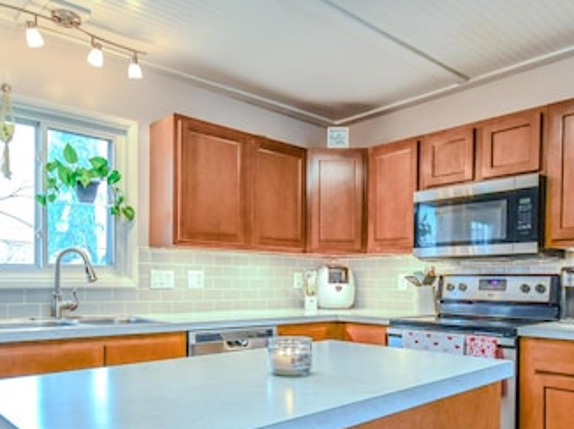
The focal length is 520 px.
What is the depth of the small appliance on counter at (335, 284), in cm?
391.0
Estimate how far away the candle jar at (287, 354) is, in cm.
116.9
